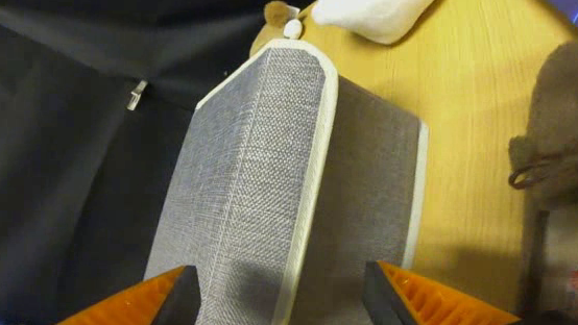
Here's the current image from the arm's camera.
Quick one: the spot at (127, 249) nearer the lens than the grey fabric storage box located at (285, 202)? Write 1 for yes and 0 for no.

0

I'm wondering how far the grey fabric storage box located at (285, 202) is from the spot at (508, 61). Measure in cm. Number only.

24.1

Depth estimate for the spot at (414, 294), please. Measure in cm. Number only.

11.4

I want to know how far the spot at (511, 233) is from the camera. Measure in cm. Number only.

20.5

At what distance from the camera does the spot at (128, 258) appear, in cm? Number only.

91.4

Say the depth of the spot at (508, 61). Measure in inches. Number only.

9.7

